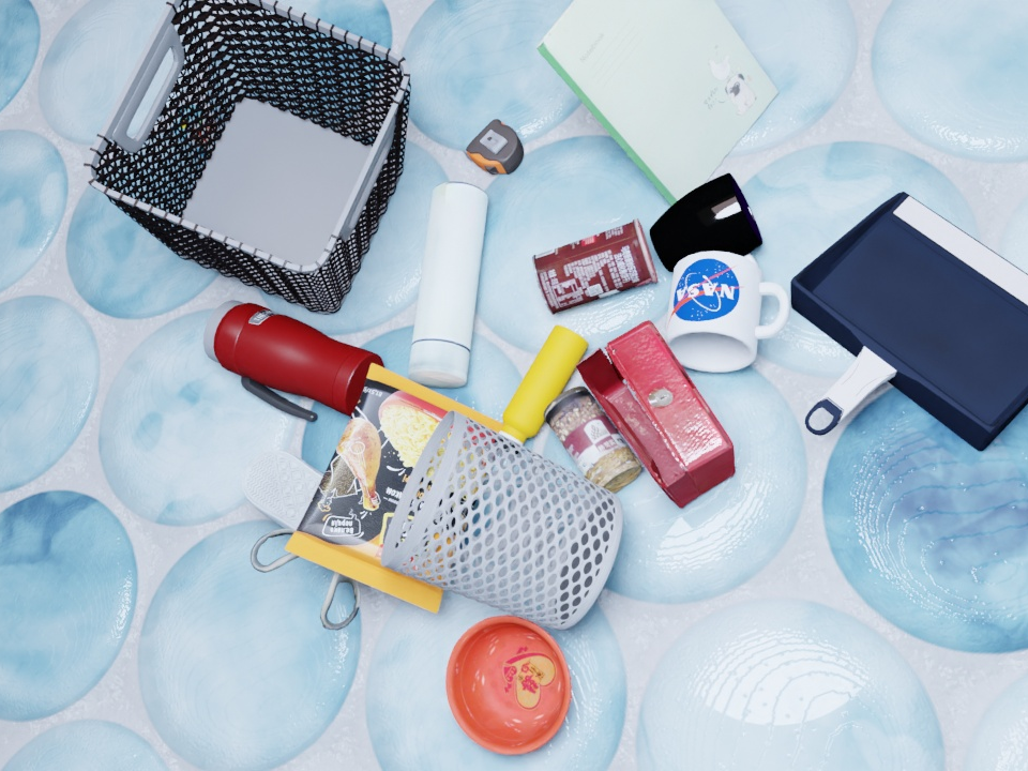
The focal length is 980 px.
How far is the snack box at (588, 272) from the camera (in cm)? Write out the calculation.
Edges: (538, 284), (649, 249)
True span across the line of sight ≈ 12.5 cm
Apparent span = √((649 - 538)² + (284 - 249)²) = 116 px
Distance = focal length × true span / apparent span = 980 × 12.5 / 116 = 105.6 cm
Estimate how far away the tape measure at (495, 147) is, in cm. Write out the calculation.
Edges: (480, 132), (516, 169)
True span across the line of sight ≈ 6.1 cm
Apparent span = √((516 - 480)² + (169 - 132)²) = 52 px
Distance = focal length × true span / apparent span = 980 × 6.1 / 52 = 115.0 cm
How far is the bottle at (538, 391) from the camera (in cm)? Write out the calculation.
Edges: (574, 331), (511, 438)
True span across the line of sight ≈ 13.2 cm
Apparent span = √((574 - 511)² + (438 - 331)²) = 124 px
Distance = focal length × true span / apparent span = 980 × 13.2 / 124 = 104.3 cm
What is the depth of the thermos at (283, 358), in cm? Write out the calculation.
Edges: (207, 323), (365, 385)
True span across the line of sight ≈ 19.3 cm
Apparent span = √((365 - 207)² + (385 - 323)²) = 170 px
Distance = focal length × true span / apparent span = 980 × 19.3 / 170 = 111.3 cm
